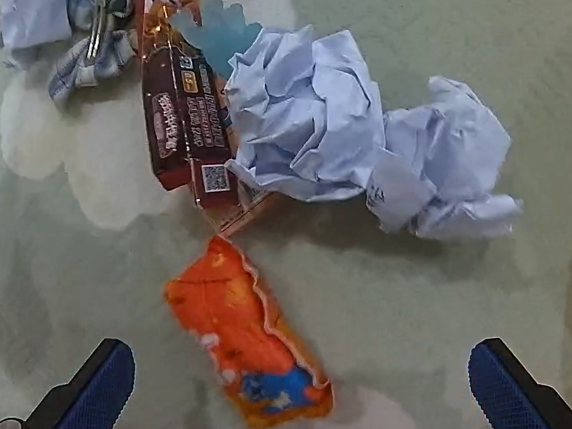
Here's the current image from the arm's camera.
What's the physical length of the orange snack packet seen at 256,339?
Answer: Somewhere around 7.0 centimetres.
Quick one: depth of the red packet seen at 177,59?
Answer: 13.1 centimetres, roughly.
